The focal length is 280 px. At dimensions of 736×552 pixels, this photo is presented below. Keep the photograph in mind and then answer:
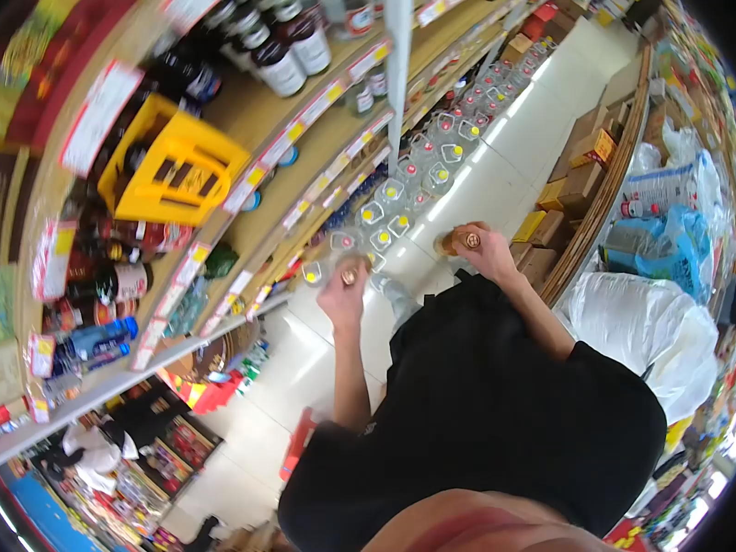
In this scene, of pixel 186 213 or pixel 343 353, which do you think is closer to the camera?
pixel 186 213

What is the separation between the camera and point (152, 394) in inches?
62.94

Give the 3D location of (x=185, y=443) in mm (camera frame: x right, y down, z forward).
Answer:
(-1284, 1220, 1446)

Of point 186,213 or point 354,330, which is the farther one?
point 354,330

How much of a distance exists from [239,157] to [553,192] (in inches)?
63.19

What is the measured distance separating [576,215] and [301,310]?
157.2 cm

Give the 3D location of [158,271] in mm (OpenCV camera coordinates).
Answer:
(-377, -8, 407)

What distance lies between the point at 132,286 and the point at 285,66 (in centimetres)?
42.1

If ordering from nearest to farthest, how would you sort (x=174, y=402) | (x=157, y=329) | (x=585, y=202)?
(x=157, y=329) → (x=585, y=202) → (x=174, y=402)

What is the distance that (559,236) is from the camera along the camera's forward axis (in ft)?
3.688

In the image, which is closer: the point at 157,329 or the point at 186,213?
the point at 186,213

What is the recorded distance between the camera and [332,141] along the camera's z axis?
2.119 feet

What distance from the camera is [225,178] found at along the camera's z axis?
34.7 centimetres

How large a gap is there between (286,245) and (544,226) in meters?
1.250

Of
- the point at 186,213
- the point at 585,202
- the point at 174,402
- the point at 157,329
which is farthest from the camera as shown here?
the point at 174,402

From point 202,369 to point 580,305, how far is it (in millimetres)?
1391

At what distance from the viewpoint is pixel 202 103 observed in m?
0.341

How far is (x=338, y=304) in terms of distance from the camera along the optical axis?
0.526 metres

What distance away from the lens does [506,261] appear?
19.59 inches

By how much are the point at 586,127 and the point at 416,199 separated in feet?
4.047

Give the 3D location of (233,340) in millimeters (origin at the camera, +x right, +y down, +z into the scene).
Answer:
(-521, 255, 993)

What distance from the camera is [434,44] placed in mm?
572

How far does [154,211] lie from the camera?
10.66 inches
